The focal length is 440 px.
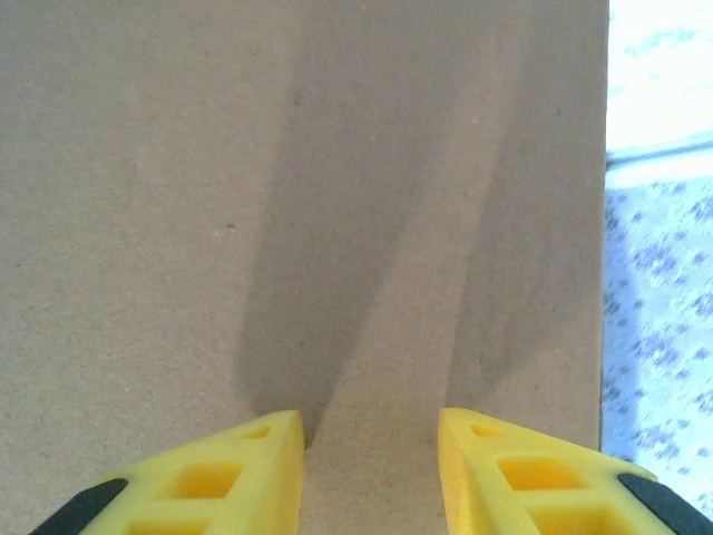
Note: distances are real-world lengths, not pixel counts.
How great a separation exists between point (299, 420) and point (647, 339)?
1.991 feet

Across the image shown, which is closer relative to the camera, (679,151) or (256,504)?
(256,504)

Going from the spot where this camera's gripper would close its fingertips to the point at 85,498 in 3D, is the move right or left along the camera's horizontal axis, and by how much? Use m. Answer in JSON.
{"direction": "left", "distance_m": 0.039}

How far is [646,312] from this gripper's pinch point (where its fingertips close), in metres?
0.594

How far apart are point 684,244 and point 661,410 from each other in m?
0.209

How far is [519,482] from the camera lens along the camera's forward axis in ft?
0.233

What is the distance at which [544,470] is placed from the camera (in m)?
0.070

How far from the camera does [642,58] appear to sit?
357mm

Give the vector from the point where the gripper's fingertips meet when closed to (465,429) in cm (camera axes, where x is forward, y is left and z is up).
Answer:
(-1.5, -1.7, 0.6)

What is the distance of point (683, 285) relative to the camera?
53.4 centimetres

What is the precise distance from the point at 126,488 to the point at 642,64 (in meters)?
0.456

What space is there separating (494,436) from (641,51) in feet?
1.294

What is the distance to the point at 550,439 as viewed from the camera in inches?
2.90

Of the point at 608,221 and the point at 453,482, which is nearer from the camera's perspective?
the point at 453,482

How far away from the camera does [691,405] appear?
1.696 ft

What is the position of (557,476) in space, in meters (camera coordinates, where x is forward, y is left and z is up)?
(0.068, -0.031, -0.033)

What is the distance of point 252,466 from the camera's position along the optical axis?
0.066m

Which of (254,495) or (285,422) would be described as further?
(285,422)

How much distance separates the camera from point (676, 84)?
0.397 meters

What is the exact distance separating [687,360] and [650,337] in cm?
4.7

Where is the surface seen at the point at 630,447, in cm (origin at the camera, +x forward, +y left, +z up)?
(56.0, -34.7, -23.2)

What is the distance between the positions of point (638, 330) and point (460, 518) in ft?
1.971

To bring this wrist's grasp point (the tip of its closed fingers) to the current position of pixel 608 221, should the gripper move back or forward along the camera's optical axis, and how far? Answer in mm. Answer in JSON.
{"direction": "forward", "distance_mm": 510}

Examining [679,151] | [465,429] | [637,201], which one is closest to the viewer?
[465,429]

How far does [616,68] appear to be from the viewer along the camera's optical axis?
374 mm

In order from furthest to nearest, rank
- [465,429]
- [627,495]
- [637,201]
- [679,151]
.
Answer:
[637,201], [679,151], [465,429], [627,495]

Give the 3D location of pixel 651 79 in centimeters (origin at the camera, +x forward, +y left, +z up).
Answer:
(39.2, -26.2, 17.1)
